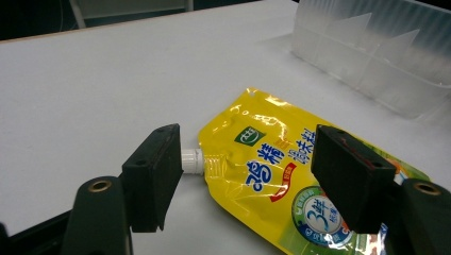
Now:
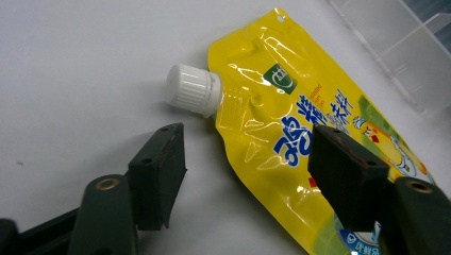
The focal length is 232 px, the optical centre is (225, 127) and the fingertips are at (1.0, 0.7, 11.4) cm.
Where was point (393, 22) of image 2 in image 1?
[351, 60]
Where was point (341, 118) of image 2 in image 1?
[307, 149]
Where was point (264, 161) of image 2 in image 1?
[239, 193]
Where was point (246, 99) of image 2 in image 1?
[223, 157]
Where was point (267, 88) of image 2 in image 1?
[237, 146]
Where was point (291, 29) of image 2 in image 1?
[261, 97]
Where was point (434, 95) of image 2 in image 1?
[420, 101]
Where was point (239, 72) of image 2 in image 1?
[219, 142]
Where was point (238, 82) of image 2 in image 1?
[218, 148]
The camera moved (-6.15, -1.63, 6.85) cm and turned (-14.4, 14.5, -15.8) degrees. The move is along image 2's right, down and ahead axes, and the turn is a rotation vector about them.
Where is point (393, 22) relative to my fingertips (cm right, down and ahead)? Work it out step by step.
In image 1: (351, 60)
Lens distortion: small
With the camera's turn undone = (351, 60) rotated by (14.4, -14.5, 15.8) degrees = (311, 33)
Shift in x = 311 - 393 = -82 px
Pixels from centre = 311 - 225 = 86 px
Depth = (focal length · move right - pixels from centre · move ahead) / shift = (232 · (-6.15) - 86 · 6.85) / (-82) = (-1426.8 - 589.1) / (-82) = -2015.9 / (-82) = 24.6 cm
Right of the camera ≈ 18.0 cm
Down from the camera ≈ -11.3 cm
From the fingertips = (right, down, depth) - fingertips = (18.0, -11.3, 24.6) - (1.0, 0.7, 11.4) = (17.0, -12.0, 13.2) cm
Is that point where the fingertips would close? no
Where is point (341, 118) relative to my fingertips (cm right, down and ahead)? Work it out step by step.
In image 1: (307, 149)
Lens distortion: small
With the camera's turn undone = (307, 149) rotated by (14.4, -14.5, 15.8) degrees = (245, 104)
Shift in x = 245 - 341 = -96 px
Pixels from centre = 245 - 225 = 20 px
Depth = (focal length · move right - pixels from centre · move ahead) / shift = (232 · (-6.15) - 20 · 6.85) / (-96) = (-1426.8 - 137) / (-96) = -1563.8 / (-96) = 16.3 cm
Right of the camera = (x - centre x) · depth / focal length = (341 - 225) · 16.3 / 232 = 8.2 cm
Down from the camera = (y - centre y) · depth / focal length = (118 - 127) · 16.3 / 232 = -0.6 cm
From the fingertips = (right, down, depth) - fingertips = (8.2, -0.6, 16.3) - (1.0, 0.7, 11.4) = (7.2, -1.3, 4.9) cm
Is that point where the fingertips would close? no
